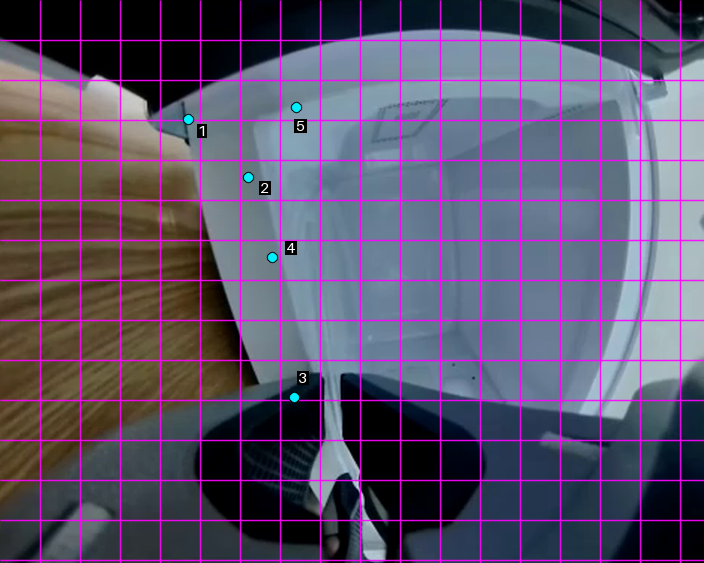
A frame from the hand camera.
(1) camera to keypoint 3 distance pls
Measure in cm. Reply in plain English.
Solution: 6.6cm or so.
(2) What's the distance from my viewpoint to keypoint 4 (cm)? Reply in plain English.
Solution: 8.0cm.
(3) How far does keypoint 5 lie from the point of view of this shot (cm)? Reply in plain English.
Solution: Roughly 6.8cm.
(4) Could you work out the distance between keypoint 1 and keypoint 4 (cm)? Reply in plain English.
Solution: ~6.6cm
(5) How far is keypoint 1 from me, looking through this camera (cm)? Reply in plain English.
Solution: Approximately 6.2cm.
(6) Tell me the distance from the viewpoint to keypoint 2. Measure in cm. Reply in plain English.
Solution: That's 7.1cm.
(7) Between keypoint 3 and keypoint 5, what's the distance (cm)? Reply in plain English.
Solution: That's roughly 10.1cm.
